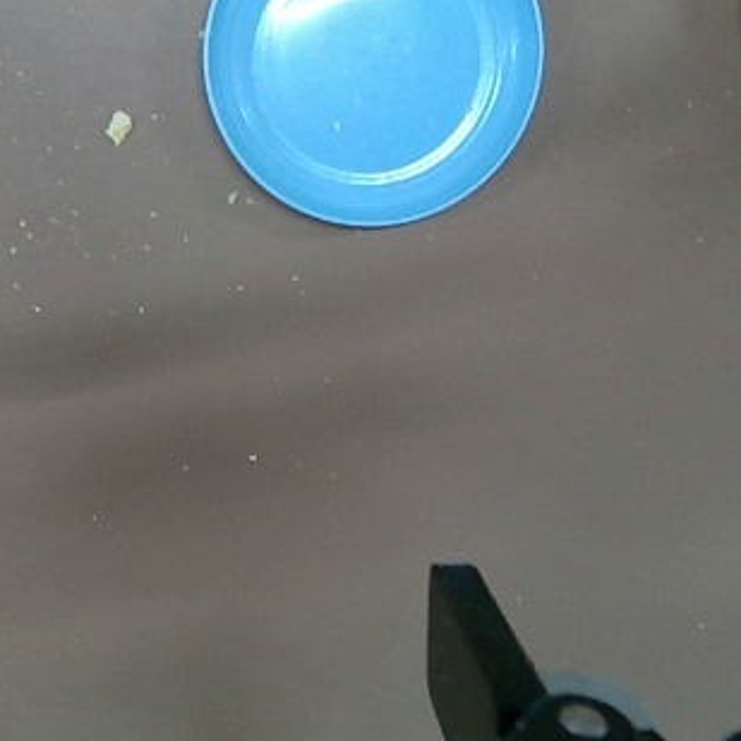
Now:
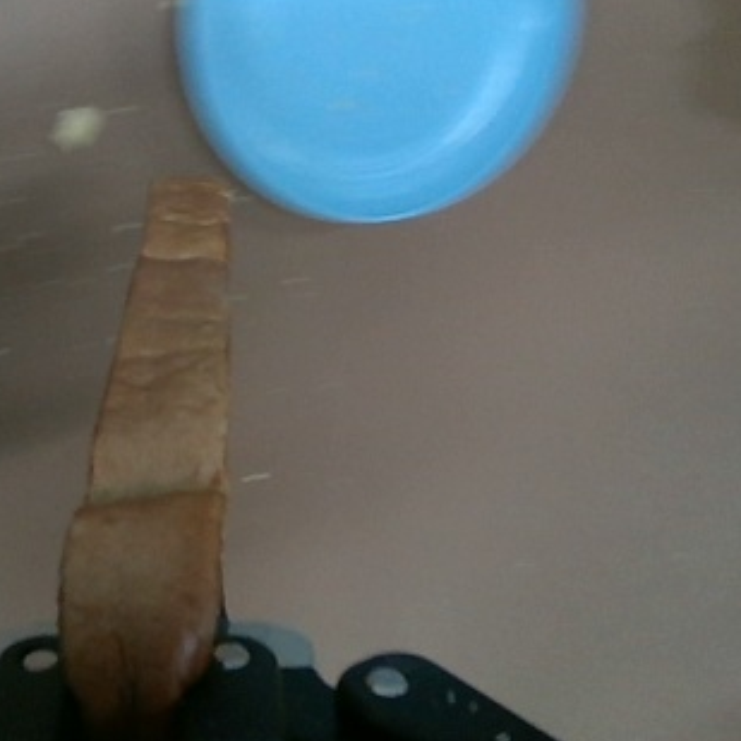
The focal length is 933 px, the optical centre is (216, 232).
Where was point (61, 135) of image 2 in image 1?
[106, 133]
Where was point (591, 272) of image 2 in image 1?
[582, 304]
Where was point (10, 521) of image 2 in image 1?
[39, 461]
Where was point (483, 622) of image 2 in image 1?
hidden
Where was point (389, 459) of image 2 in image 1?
[381, 460]
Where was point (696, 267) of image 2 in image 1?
[695, 313]
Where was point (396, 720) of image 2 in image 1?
on the gripper
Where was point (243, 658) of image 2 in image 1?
on the gripper
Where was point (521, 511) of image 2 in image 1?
[515, 538]
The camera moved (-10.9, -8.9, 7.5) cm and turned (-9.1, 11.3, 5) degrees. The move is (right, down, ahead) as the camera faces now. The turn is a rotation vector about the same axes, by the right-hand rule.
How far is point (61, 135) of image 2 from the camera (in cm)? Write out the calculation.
Match in image 1: (106, 133)
Lens distortion: small
Corrected for the turn = (106, 133) rotated by (9.1, -11.3, -5) degrees = (-110, -10)
Parallax in x = -110 - 61 = -171 px
Pixels from centre = -110 - 216 = -326 px
Depth = (focal length * move right - pixels from centre * move ahead) / parallax = (933 * (-10.9) - (-326) * 7.5) / (-171) = (-10169.7 - (-2445)) / (-171) = -7724.7 / (-171) = 45.2 cm
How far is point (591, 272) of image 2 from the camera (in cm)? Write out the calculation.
Match in image 1: (582, 304)
Lens distortion: small
Corrected for the turn = (582, 304) rotated by (9.1, -11.3, -5) degrees = (381, 133)
Parallax in x = 381 - 591 = -210 px
Pixels from centre = 381 - 216 = 165 px
Depth = (focal length * move right - pixels from centre * move ahead) / parallax = (933 * (-10.9) - 165 * 7.5) / (-210) = (-10169.7 - 1237.5) / (-210) = -11407.2 / (-210) = 54.3 cm
